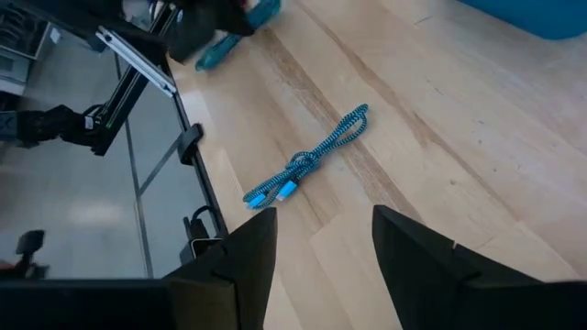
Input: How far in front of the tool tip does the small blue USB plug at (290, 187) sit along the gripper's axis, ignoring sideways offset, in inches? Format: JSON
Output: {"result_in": 6.6}
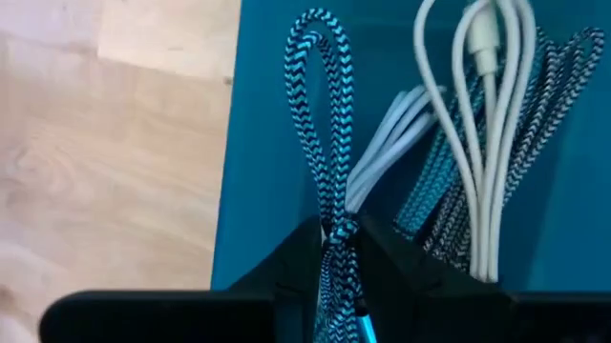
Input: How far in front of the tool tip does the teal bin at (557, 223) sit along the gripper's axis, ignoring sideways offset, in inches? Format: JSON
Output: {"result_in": 0.6}
